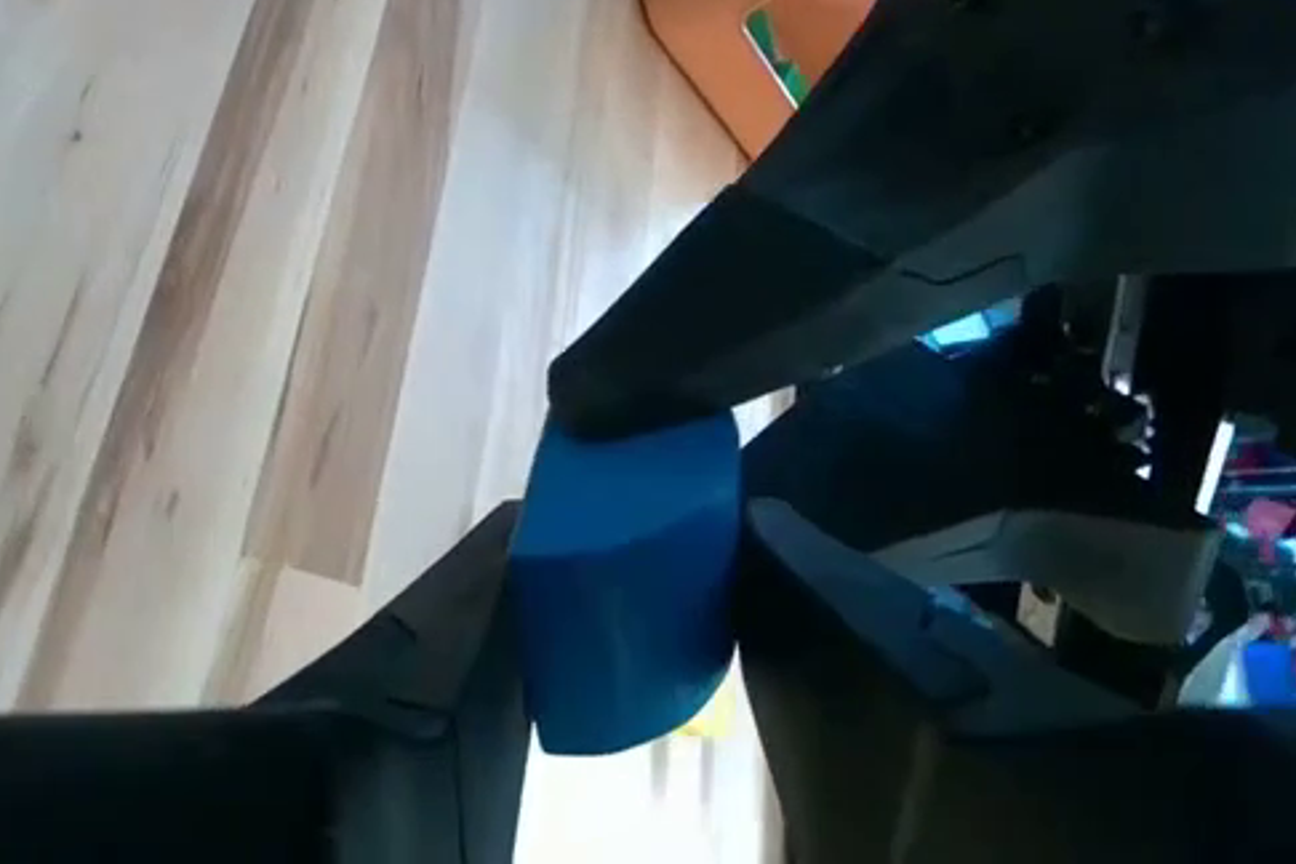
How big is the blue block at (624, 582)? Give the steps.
Actual span ≈ 3.2 cm
Edges: (624, 441), (624, 747)
Span in the image = 747 − 441 = 306 px
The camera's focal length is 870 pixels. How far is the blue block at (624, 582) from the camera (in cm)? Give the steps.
Depth = focal length × actual span / span in the image = 870 × 3.2 / 306 = 9.1 cm
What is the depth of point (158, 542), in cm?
21.8
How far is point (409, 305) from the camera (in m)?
0.296
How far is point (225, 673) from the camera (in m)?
0.227
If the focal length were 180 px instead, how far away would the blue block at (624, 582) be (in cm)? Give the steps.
Depth = focal length × actual span / span in the image = 180 × 3.2 / 306 = 1.9 cm
